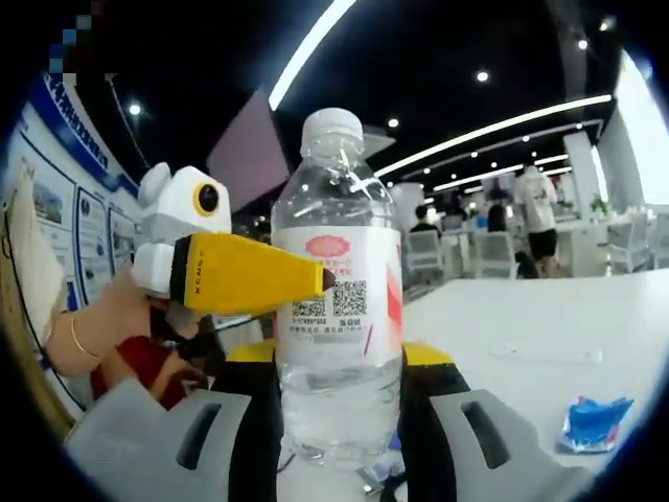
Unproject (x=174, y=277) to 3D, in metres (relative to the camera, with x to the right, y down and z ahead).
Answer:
(-0.063, 0.012, 0.067)

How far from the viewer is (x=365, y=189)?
8.2cm

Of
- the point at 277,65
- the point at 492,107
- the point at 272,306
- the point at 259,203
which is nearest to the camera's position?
the point at 272,306

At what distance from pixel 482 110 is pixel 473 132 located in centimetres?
53.8

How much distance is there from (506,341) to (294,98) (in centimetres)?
300.3

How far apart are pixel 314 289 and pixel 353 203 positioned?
1.35 inches

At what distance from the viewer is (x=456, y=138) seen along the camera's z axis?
11.045 feet

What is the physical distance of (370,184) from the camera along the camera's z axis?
85 mm

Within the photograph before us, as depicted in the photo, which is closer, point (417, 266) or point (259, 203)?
point (259, 203)

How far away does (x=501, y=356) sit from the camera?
13.81 inches

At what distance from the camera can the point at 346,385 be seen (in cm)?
6.9

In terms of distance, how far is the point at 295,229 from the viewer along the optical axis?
3.07 inches

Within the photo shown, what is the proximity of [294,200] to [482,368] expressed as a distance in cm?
49.0

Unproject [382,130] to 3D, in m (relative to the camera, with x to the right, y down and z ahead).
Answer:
(0.671, -1.824, 3.097)

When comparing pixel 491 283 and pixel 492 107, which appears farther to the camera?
pixel 492 107

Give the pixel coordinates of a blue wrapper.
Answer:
[592,420]

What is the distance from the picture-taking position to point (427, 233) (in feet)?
9.331

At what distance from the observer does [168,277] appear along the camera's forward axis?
2.67 inches
